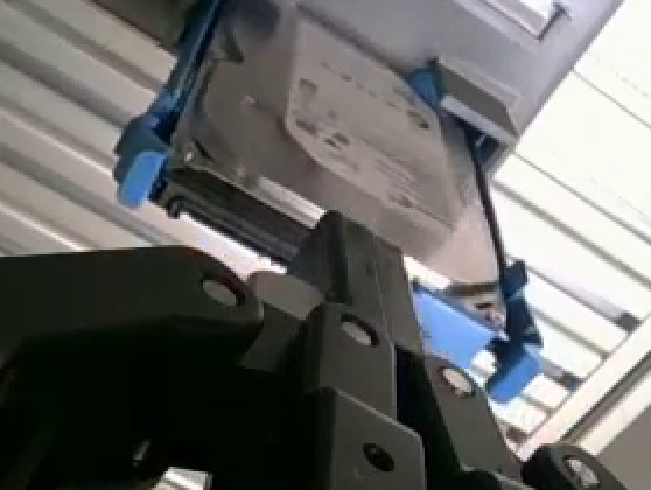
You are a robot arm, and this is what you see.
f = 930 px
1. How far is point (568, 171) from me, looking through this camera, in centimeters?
39
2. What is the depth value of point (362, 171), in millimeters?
258
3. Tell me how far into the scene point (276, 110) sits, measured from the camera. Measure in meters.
0.26
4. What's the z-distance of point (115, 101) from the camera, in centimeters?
37
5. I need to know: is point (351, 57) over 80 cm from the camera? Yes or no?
no
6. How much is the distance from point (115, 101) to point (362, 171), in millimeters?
151
